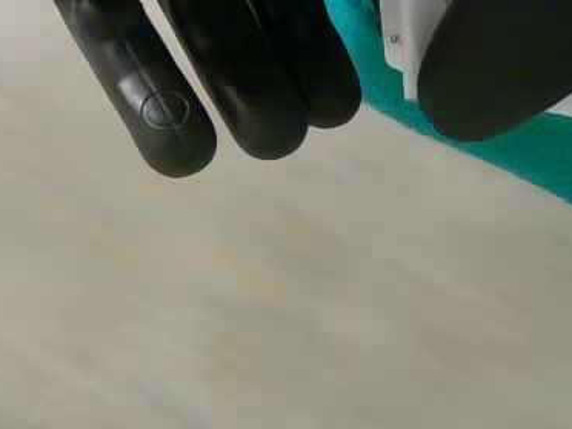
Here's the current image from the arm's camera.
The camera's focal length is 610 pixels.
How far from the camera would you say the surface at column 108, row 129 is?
approximately 57.5 cm
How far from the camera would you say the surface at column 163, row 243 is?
approximately 56.4 cm
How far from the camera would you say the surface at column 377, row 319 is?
approximately 52.9 cm
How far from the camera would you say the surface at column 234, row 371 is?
approximately 55.1 cm
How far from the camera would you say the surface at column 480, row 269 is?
approximately 51.4 cm
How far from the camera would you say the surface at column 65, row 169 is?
approximately 58.3 cm
